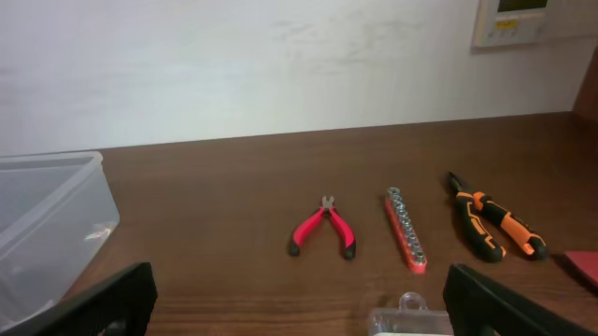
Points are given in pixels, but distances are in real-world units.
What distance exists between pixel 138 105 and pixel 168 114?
0.058 m

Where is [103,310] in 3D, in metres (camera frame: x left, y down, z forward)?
(0.046, 0.034, 0.071)

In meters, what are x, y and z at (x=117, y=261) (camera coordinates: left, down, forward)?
(0.204, 0.108, 0.342)

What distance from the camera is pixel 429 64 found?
562mm

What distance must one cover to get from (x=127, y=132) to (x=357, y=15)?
0.502 meters

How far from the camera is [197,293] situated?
297mm

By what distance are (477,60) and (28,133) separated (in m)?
0.901

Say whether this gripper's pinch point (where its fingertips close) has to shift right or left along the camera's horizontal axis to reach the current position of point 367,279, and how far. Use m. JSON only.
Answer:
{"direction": "right", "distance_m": 0.070}

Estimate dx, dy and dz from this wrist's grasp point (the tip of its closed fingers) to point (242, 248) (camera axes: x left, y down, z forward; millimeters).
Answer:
(61, 58, 251)

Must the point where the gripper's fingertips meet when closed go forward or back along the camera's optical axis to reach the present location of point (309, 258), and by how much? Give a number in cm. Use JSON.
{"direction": "forward", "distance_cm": 23.0}

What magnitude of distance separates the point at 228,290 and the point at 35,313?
17.5cm

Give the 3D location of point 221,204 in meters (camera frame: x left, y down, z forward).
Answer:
(0.104, 0.053, 0.424)

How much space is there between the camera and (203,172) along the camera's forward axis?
0.510 meters

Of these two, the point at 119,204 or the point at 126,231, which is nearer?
the point at 126,231

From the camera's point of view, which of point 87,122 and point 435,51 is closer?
point 435,51

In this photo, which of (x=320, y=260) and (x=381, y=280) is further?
(x=320, y=260)

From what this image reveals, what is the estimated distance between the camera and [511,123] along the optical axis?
57.9cm

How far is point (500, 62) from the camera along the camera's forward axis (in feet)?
1.836

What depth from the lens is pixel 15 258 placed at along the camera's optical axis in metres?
0.246

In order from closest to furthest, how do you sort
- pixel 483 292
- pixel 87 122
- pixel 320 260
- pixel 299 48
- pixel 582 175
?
pixel 483 292 < pixel 320 260 < pixel 582 175 < pixel 299 48 < pixel 87 122

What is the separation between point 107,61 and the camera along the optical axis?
551 mm

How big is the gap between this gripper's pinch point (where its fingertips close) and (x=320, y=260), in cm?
23.7

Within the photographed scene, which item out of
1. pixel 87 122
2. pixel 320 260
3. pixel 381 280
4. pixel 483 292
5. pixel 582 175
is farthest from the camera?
pixel 87 122

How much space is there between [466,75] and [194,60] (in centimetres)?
51.1

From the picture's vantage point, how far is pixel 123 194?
468mm

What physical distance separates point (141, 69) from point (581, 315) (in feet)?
2.232

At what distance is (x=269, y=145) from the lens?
22.91 inches
